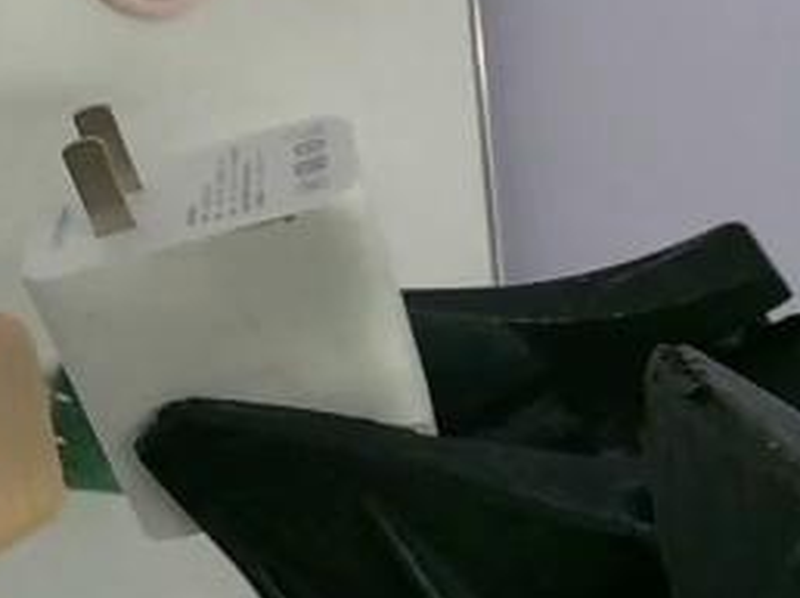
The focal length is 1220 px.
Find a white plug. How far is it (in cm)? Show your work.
Location: (224, 274)
Opposite edges: (54, 347), (384, 249)
Apparent size = √((384 - 54)² + (347 - 249)²) = 344 px
Actual size ≈ 5.2 cm
Depth = focal length × actual size / apparent size = 1220 × 5.2 / 344 = 18.4 cm
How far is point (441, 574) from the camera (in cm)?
20.0
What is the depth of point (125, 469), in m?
0.197
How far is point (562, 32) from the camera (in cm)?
74.9
